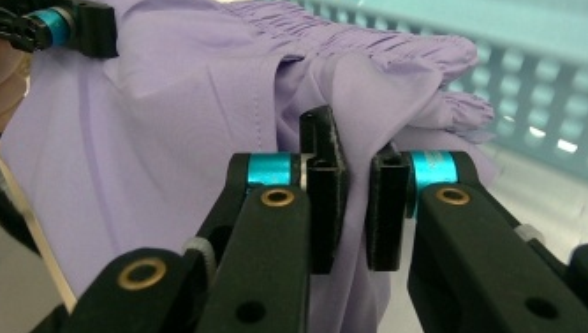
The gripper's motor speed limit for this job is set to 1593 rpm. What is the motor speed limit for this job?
1593 rpm
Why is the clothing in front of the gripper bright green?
It isn't green; it's light purple.
At what distance from the camera does the basket located at 553,80 appear? (in centimetres) Just the number.
15.8
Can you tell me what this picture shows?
A black gripper with shiny blue parts is at a piece of light purple clothing with a gathered edge, near a light blue plastic basket with holes.
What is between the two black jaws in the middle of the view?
A fold of the purple fabric is between the two black jaws.
